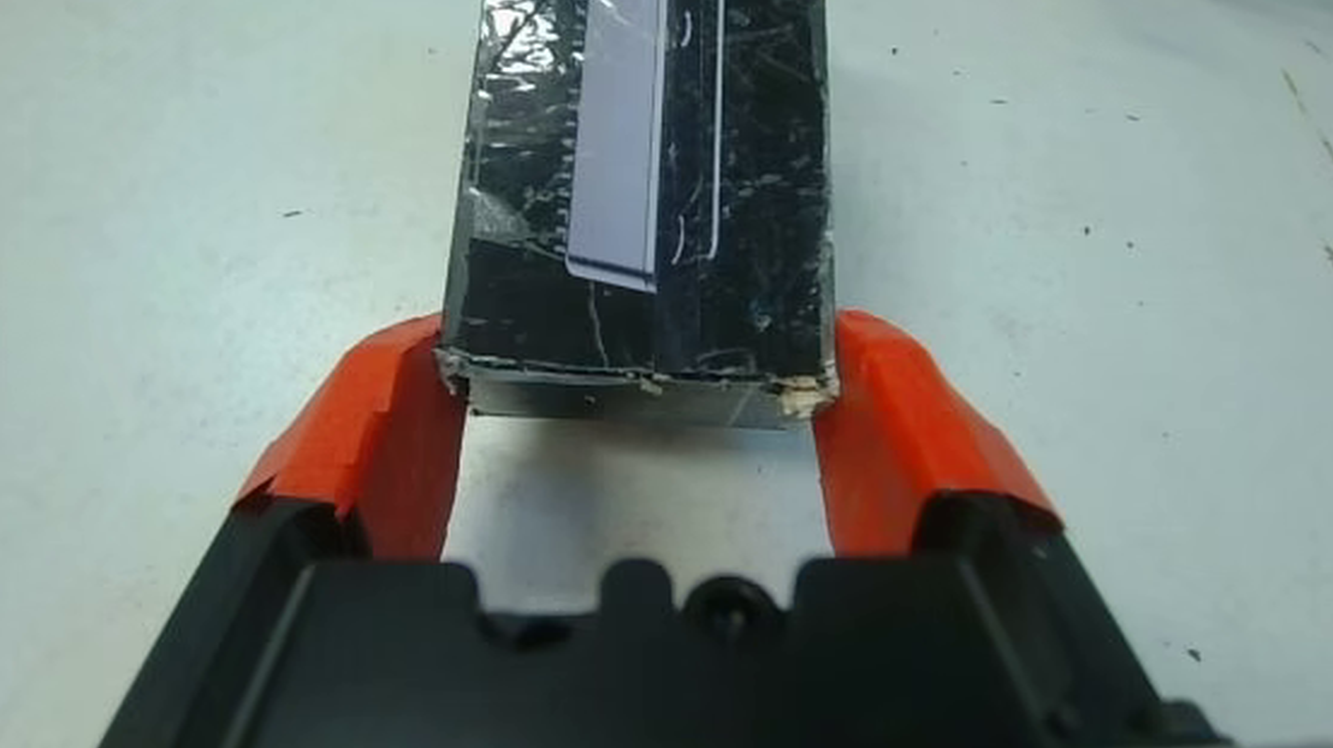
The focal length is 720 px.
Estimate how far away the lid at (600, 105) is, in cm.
11.3
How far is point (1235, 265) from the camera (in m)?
0.174
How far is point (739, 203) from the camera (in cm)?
10.9
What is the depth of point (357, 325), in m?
0.148
